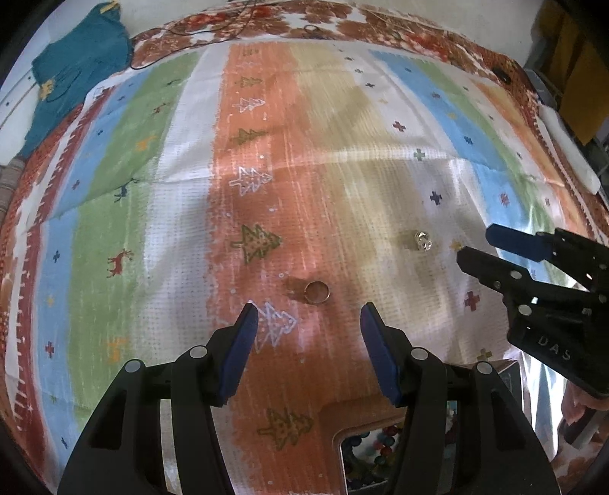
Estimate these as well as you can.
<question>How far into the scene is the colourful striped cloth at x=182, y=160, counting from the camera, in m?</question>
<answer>The depth is 0.213 m.</answer>
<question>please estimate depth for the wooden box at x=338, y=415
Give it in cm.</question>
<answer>14.3 cm.</answer>
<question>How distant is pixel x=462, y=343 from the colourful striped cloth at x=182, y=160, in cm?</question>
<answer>Straight line: 33.5 cm.</answer>
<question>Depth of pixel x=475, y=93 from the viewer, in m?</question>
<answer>It's 0.388 m away.</answer>
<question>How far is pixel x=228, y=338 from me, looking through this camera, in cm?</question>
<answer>That's 8.9 cm.</answer>
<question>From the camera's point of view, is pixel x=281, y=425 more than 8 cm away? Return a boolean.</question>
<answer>True</answer>
